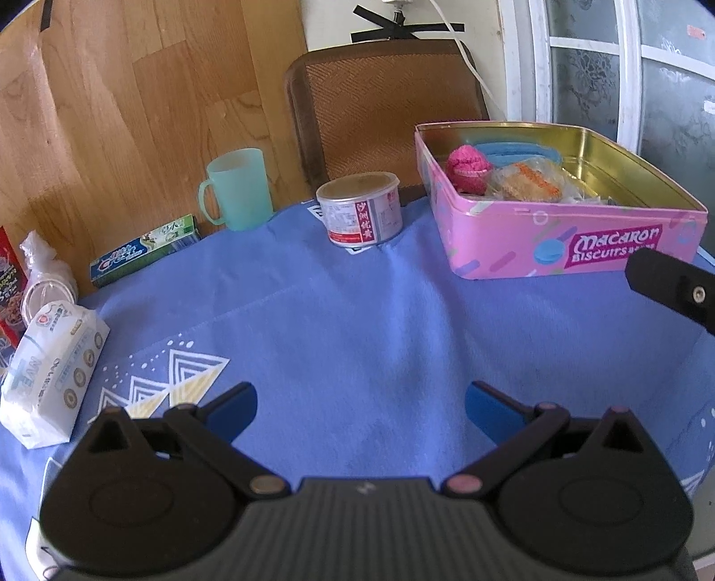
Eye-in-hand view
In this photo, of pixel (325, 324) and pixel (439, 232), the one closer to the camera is pixel (325, 324).
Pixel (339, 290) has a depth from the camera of 27.1 centimeters.
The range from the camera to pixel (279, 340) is 23.6 centimeters.
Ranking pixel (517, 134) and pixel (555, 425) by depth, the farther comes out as pixel (517, 134).
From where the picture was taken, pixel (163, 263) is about 39.2 centimeters away.
